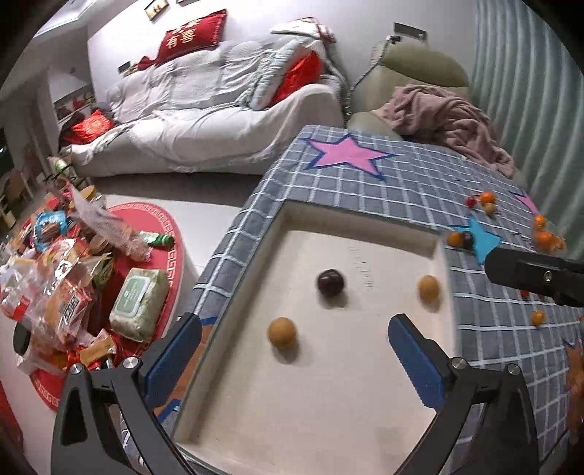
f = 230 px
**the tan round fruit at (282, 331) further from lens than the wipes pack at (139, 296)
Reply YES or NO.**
NO

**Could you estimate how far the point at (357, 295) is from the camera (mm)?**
222 millimetres

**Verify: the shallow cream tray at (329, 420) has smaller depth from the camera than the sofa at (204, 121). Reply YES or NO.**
YES

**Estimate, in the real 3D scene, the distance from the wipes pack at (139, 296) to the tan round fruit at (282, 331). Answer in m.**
0.355 metres

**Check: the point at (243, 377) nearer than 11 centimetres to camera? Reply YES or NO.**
NO

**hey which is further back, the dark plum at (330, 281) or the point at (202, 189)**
the point at (202, 189)

